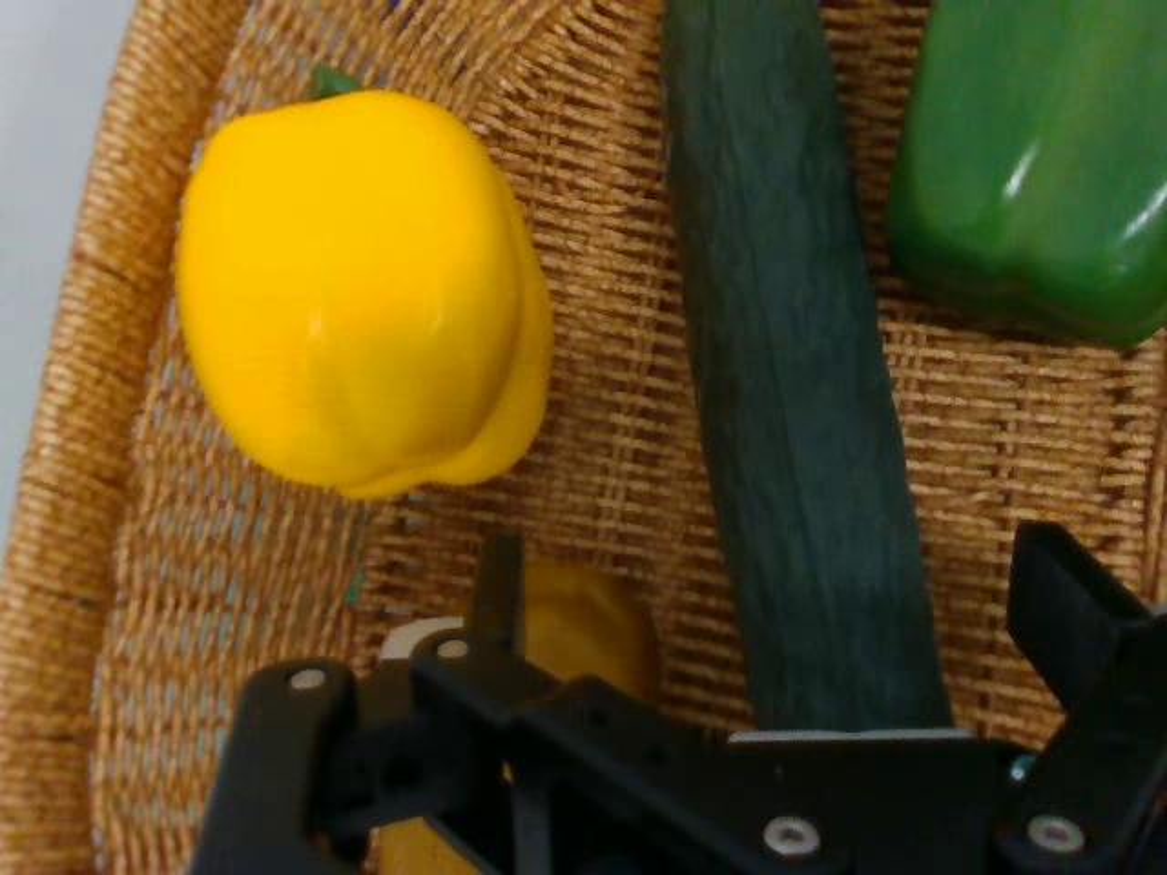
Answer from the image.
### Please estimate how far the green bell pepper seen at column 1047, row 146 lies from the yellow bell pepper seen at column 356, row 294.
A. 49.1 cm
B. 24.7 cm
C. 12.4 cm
C

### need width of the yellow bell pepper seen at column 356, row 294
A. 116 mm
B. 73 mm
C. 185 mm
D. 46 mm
B

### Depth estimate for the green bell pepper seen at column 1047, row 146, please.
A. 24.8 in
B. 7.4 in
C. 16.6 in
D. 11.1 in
B

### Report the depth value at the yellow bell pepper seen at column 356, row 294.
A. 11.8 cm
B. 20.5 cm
B

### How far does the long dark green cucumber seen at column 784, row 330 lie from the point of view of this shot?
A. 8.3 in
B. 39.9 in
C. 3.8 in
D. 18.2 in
A

